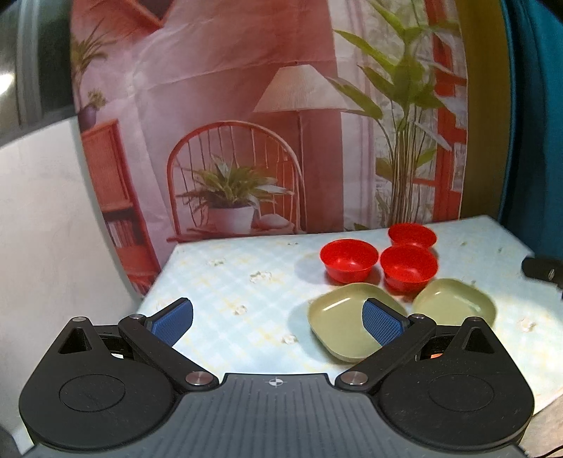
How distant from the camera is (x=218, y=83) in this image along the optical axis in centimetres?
60.1

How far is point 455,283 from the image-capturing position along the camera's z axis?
41.0cm

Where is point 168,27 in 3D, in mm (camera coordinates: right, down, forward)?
(-300, -590, 513)

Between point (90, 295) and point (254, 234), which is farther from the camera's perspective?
point (90, 295)

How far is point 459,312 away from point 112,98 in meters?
1.046

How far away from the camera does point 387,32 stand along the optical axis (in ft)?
1.578

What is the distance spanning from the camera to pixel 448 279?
1.375 feet

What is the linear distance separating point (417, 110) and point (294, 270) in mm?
541

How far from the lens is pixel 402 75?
53.8 centimetres

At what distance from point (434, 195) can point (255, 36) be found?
2.223ft

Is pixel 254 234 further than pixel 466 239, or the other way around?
pixel 254 234

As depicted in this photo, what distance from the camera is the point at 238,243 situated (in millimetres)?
711

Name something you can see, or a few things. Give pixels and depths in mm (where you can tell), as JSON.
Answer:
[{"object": "white wall", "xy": [42, 229]}, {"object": "table", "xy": [229, 282], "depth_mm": 563}, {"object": "printed backdrop", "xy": [246, 141], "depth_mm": 680}]

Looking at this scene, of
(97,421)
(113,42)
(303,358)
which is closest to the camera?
(97,421)

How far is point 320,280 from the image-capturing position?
534 millimetres

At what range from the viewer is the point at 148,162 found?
729 millimetres

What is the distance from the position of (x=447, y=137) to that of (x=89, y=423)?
84.2cm

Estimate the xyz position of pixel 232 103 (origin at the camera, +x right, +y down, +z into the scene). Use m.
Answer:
(-0.114, -0.358, 0.628)
